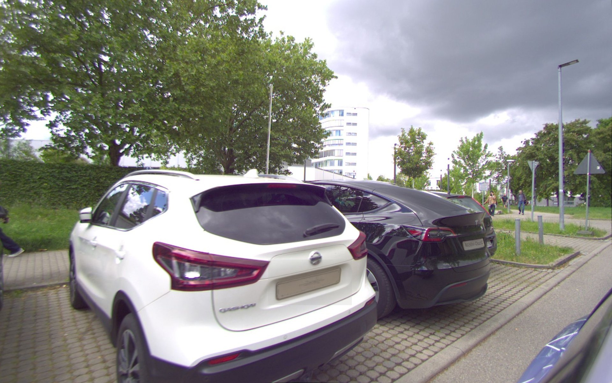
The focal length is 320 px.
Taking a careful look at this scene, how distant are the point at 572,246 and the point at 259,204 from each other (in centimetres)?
907

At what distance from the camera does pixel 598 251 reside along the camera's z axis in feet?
26.1

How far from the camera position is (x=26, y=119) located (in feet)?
35.5

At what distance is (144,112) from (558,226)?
15.5 m

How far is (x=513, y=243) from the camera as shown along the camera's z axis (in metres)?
7.51

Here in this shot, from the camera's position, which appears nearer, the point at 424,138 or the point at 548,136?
the point at 424,138

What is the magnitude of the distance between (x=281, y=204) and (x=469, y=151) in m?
27.7

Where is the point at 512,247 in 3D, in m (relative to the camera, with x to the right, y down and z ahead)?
(4.83, 1.32, 7.26)

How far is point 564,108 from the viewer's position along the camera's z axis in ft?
37.7

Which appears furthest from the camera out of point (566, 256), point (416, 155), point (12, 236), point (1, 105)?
point (416, 155)

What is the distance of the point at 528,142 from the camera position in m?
39.7

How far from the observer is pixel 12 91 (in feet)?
35.5

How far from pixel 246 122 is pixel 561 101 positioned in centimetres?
1925

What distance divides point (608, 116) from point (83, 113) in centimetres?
5351

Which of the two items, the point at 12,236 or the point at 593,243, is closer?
the point at 12,236

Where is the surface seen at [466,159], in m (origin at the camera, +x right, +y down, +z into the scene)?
(13.64, -2.29, 26.16)

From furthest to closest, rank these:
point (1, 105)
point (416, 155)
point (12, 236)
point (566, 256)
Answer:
point (416, 155), point (1, 105), point (566, 256), point (12, 236)

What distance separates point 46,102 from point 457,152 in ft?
88.7

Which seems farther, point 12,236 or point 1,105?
point 1,105

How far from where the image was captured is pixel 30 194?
10.7 m

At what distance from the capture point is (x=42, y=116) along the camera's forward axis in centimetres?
1259

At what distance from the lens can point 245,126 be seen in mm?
28450

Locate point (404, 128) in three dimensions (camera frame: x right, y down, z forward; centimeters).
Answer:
(635, -352, 1963)
